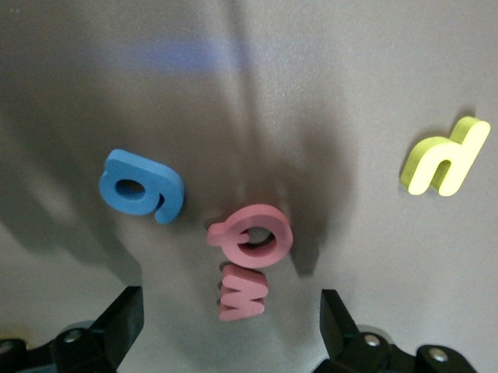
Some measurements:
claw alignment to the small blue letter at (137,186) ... left: 3.6 cm and up: 6.7 cm
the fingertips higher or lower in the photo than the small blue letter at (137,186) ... lower
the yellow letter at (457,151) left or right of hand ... right
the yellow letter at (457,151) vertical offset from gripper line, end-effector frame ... up: 8.1 cm
